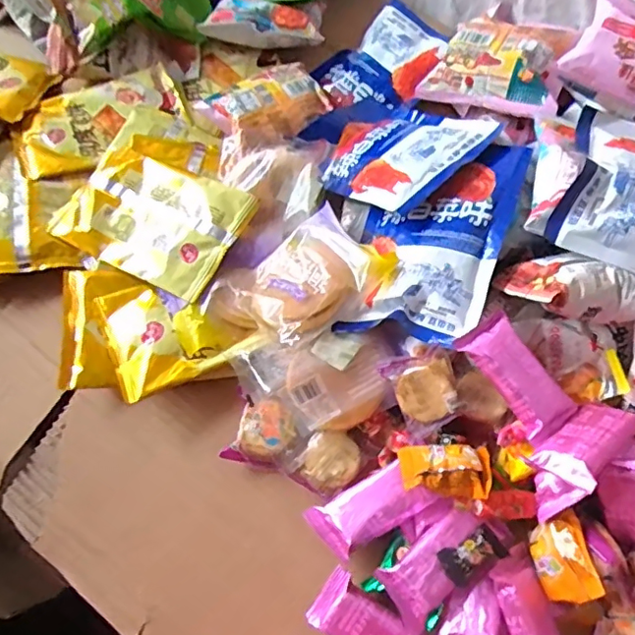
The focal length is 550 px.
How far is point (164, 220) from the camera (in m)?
0.452
